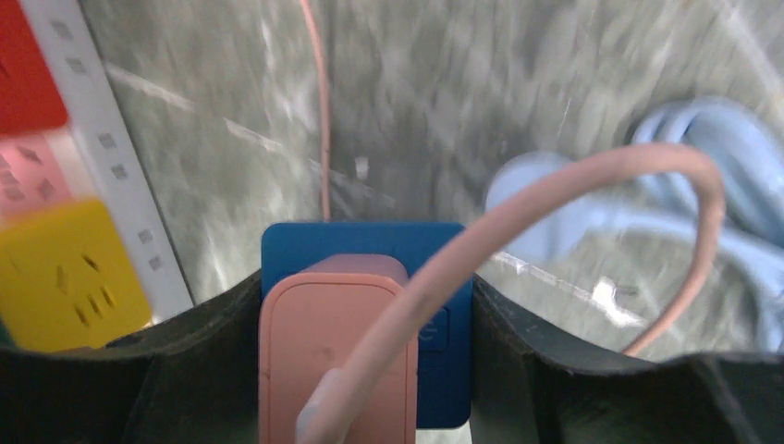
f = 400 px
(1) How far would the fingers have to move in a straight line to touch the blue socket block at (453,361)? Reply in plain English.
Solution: The separation between the fingertips and the blue socket block at (453,361) measures 0.049 metres.
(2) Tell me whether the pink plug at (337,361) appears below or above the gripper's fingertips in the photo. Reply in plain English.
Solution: In the photo, the pink plug at (337,361) is below the gripper's fingertips.
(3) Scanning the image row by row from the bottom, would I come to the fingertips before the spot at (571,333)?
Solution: No.
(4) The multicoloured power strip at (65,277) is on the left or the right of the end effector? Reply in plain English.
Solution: Relative to the gripper, the multicoloured power strip at (65,277) is on the left.
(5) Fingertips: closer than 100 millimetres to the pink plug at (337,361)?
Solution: yes
